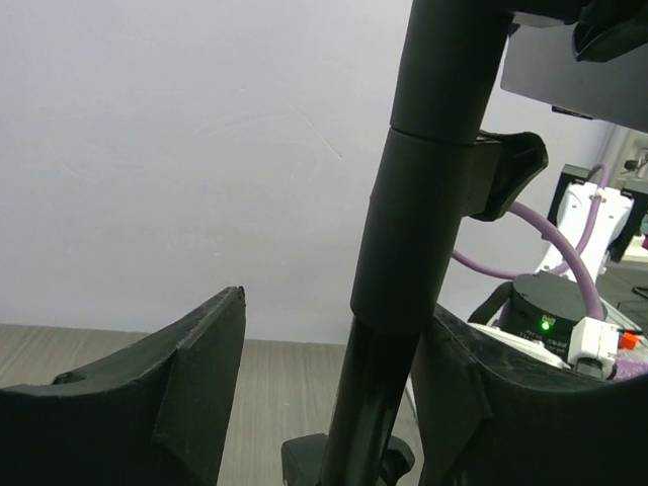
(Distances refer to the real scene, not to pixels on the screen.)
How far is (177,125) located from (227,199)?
0.124 m

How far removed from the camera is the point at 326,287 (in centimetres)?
72.7

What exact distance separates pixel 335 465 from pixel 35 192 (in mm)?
649

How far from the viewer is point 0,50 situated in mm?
547

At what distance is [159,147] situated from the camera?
613 millimetres

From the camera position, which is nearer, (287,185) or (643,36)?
(643,36)

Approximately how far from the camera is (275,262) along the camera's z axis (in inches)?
27.53

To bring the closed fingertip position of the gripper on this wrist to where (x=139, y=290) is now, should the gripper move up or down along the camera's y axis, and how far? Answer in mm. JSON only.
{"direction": "down", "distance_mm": 55}

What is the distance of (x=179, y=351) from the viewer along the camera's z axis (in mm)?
88

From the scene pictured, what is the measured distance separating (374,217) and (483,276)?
71.8 centimetres

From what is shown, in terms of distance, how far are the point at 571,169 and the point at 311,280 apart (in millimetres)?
407

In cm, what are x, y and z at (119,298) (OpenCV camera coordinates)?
(-32.1, 8.7, 68.9)

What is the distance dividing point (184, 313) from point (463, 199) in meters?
0.677

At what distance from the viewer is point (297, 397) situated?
1.999 feet

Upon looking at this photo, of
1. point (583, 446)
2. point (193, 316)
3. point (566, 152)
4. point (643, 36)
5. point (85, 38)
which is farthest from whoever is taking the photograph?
point (566, 152)

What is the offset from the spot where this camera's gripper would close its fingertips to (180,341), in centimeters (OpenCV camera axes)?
(-3.0, 0.2, -5.6)

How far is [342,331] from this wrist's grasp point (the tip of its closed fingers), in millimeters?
630

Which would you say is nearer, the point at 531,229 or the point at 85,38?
the point at 85,38

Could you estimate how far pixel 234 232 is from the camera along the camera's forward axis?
2.206ft

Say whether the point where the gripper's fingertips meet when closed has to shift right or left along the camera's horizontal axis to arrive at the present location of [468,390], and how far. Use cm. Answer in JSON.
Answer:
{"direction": "right", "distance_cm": 2.7}

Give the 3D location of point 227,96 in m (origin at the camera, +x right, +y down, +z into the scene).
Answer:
(-0.132, -0.199, 0.597)

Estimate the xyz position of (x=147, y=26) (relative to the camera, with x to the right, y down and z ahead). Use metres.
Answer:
(-0.224, -0.274, 0.554)

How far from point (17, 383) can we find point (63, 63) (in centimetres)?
41.6

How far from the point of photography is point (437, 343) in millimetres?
100

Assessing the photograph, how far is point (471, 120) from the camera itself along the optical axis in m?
0.091

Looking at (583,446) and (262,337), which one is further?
(262,337)

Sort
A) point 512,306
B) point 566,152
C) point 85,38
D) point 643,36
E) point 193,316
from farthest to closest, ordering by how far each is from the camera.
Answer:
1. point 566,152
2. point 85,38
3. point 512,306
4. point 193,316
5. point 643,36
